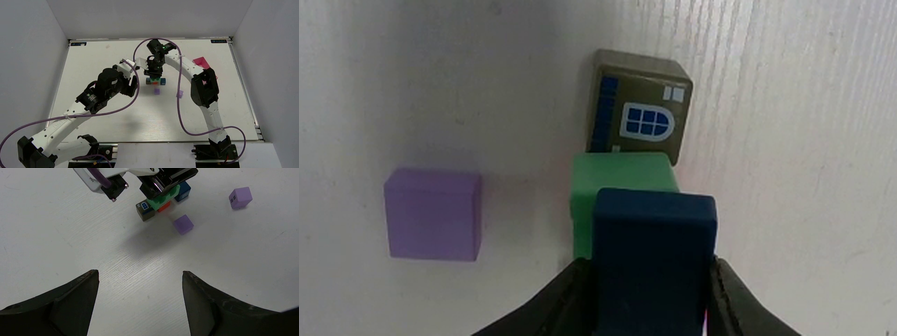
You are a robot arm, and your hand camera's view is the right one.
Query: Estimate the straight-line distance from the gripper tips to the green block at pixel (624, 175).
Result: Approximately 28 millimeters
Query: How much space is there between your fingertips and the dark blue block at pixel (651, 291)?
Result: Approximately 9 millimeters
